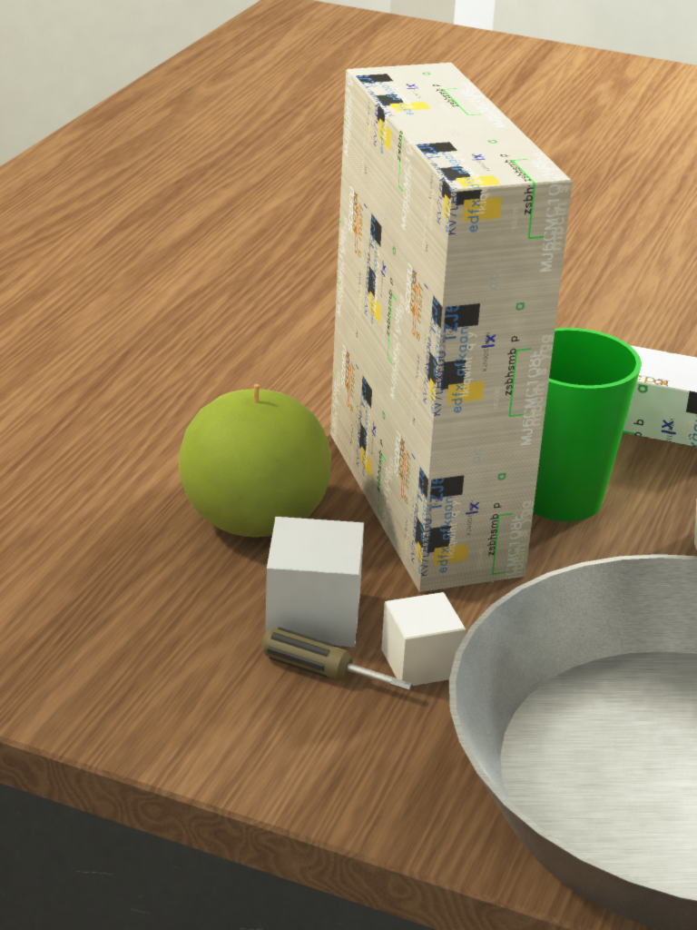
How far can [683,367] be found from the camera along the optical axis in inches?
41.80

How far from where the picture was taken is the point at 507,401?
0.867 m

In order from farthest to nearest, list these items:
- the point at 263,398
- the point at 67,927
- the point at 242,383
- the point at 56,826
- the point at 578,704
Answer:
the point at 56,826 > the point at 67,927 > the point at 242,383 > the point at 263,398 > the point at 578,704

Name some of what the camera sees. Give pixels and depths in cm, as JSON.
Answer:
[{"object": "screwdriver", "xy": [318, 657], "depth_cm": 84.7}, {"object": "cup", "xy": [583, 421], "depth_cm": 93.6}]

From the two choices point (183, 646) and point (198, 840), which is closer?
point (198, 840)

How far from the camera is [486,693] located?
0.813 metres

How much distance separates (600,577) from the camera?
0.869 meters

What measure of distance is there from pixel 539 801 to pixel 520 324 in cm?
22.9

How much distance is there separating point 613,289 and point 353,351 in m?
0.323

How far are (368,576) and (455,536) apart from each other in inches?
2.21

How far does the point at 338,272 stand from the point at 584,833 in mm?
369

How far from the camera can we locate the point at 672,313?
1206 mm

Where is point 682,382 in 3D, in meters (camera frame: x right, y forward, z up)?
(0.202, 1.045, 0.050)

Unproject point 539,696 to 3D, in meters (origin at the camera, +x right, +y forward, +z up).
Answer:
(0.093, 0.842, -0.112)

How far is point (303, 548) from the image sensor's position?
0.867m

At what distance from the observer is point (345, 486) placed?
100.1 centimetres

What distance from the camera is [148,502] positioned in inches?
38.50

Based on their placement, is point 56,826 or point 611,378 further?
point 56,826
